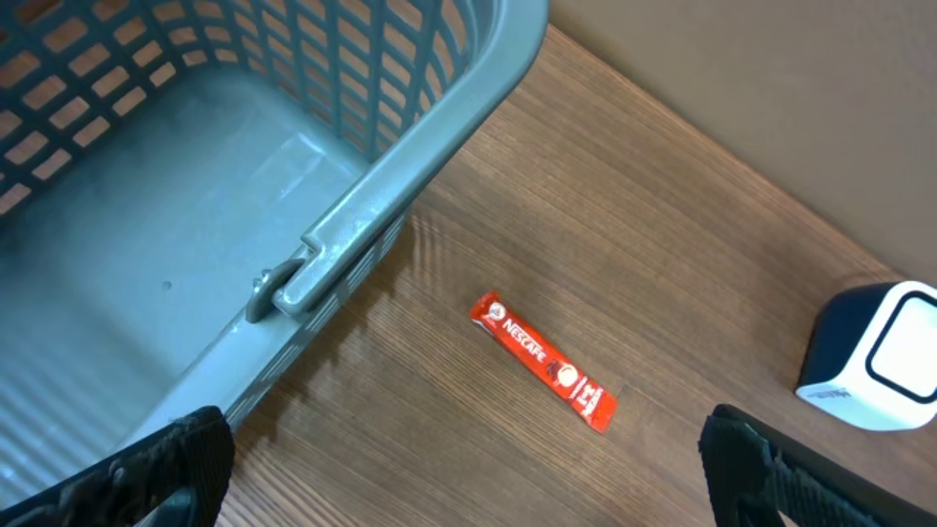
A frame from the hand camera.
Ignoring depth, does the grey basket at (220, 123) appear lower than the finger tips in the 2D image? No.
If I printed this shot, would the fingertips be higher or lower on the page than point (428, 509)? Higher.
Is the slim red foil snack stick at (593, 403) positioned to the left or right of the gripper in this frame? Right.
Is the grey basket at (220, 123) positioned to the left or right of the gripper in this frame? Left.
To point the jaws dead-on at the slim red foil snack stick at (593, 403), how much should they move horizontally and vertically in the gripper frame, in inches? Right: 4 inches, down: 9 inches.
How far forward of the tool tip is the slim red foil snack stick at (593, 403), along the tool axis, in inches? Around 10 inches.
